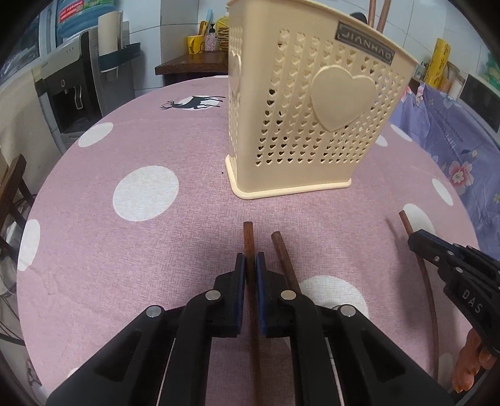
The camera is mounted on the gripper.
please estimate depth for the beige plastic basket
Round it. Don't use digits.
nine centimetres

